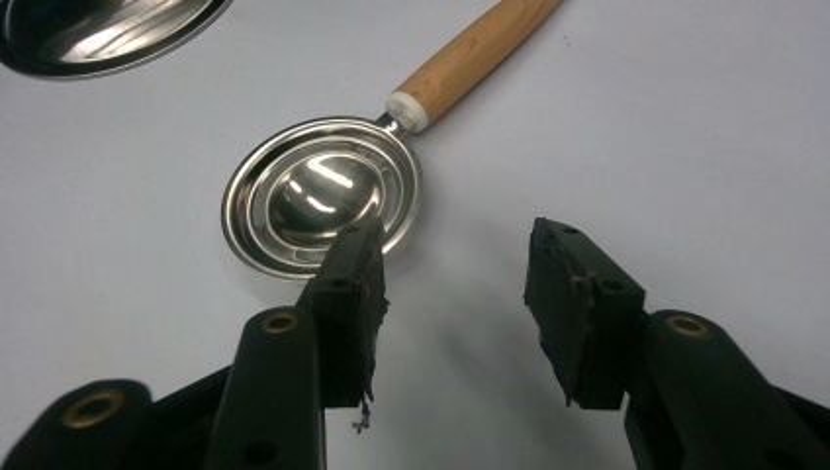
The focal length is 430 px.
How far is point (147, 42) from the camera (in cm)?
22.4
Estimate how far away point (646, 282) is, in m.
0.14
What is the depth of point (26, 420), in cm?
13.7
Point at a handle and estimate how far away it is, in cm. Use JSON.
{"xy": [486, 44], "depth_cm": 17.8}
